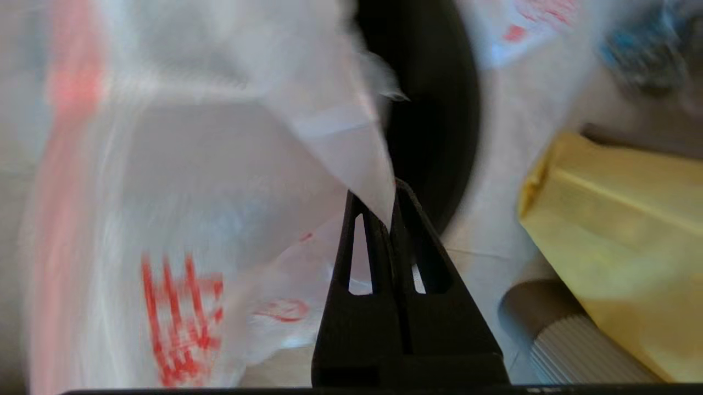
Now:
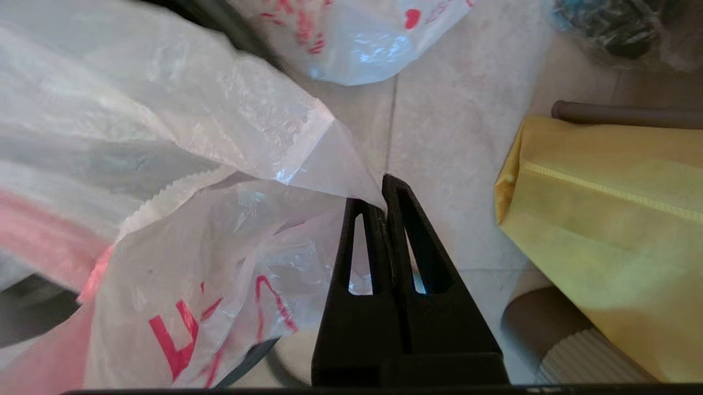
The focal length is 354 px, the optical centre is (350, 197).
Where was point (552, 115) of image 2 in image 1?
[580, 133]
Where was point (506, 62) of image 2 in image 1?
[554, 81]
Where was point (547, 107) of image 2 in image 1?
[577, 126]
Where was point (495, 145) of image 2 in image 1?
[529, 150]
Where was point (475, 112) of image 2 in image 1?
[520, 119]
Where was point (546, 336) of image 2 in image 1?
[542, 319]
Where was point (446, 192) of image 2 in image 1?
[481, 184]
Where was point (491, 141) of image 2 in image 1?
[527, 146]
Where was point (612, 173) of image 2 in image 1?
[634, 188]
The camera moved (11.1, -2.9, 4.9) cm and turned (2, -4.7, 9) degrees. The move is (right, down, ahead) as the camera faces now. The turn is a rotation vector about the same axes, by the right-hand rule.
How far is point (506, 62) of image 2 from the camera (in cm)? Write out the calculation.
In image 1: (554, 81)
Lens distortion: small
Without the rotation = (554, 81) rotated by (-2, 4.7, -9) degrees = (571, 55)
Disparity in x = 571 - 506 = 65 px
Pixels from centre = 571 - 350 = 221 px
Depth = (focal length × move right - pixels from centre × move ahead) / disparity = (354 × 11.1 - 221 × 4.9) / 65 = (3929.4 - 1082.9) / 65 = 2846.5 / 65 = 43.8 cm
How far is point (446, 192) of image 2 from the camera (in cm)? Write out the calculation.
In image 1: (481, 184)
Lens distortion: small
Without the rotation = (481, 184) rotated by (-2, 4.7, -9) degrees = (512, 173)
Disparity in x = 512 - 446 = 66 px
Pixels from centre = 512 - 350 = 162 px
Depth = (focal length × move right - pixels from centre × move ahead) / disparity = (354 × 11.1 - 162 × 4.9) / 66 = (3929.4 - 793.8) / 66 = 3135.6 / 66 = 47.5 cm
